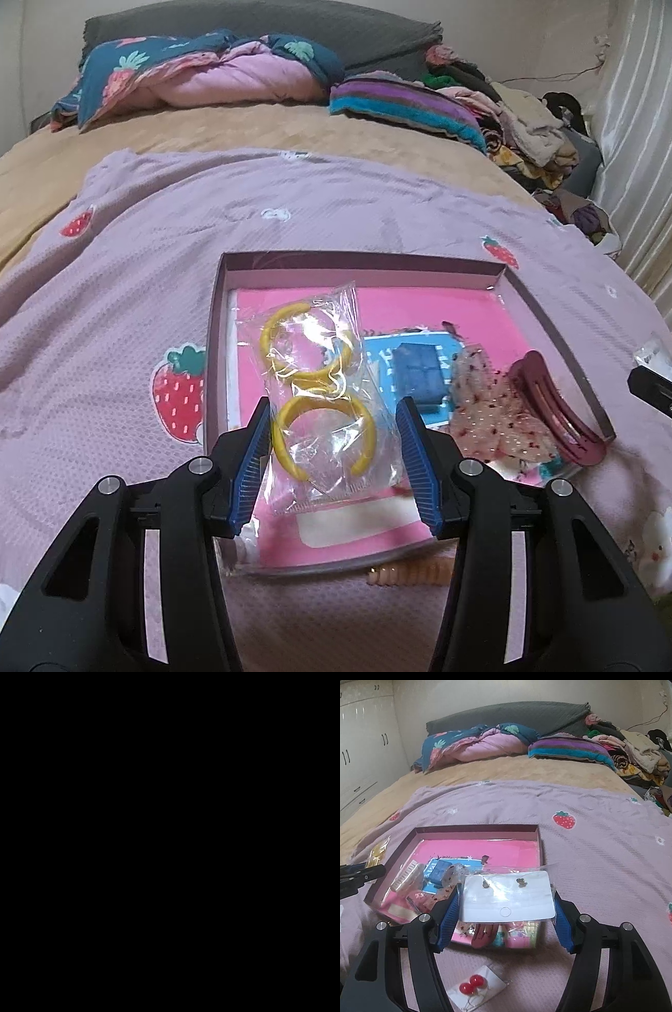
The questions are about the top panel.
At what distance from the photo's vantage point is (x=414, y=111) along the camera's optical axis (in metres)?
0.87

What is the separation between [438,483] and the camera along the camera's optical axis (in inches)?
2.83

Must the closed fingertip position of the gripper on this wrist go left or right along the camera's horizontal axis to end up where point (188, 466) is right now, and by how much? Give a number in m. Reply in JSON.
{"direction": "left", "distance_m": 0.037}

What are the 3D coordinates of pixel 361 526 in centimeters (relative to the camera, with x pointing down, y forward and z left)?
(11.1, 16.2, -1.5)

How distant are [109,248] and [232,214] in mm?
146

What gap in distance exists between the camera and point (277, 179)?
0.41m

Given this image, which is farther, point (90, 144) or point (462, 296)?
point (90, 144)

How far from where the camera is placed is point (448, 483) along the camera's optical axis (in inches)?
2.81

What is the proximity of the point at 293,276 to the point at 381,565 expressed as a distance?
0.23 m

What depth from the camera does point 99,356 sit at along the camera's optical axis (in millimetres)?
190

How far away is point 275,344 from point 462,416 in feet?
0.46

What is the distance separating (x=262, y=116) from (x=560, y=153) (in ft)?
5.16

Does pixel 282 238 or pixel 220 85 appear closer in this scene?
pixel 282 238

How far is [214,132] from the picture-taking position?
0.60m

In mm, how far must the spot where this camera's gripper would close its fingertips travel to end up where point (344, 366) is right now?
25

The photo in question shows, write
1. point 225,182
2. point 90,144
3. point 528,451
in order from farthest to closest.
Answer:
point 90,144 → point 225,182 → point 528,451

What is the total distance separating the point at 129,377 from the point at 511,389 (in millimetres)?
281

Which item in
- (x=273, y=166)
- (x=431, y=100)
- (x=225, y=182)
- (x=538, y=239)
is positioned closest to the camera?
(x=225, y=182)

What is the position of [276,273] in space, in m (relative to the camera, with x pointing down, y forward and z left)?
(-0.054, 0.268, 0.051)

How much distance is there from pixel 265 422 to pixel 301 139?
2.249ft

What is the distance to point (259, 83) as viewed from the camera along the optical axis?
81.8 centimetres

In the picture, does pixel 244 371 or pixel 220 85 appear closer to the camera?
pixel 244 371

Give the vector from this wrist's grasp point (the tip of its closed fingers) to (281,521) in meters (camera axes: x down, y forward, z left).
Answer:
(0.072, 0.025, 0.029)

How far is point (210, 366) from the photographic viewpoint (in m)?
0.18

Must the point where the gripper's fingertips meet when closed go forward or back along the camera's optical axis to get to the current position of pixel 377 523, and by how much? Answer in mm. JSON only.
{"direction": "forward", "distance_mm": 33}

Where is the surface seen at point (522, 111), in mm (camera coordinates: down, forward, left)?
(-1228, 1200, -1031)

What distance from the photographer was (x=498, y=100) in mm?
1236
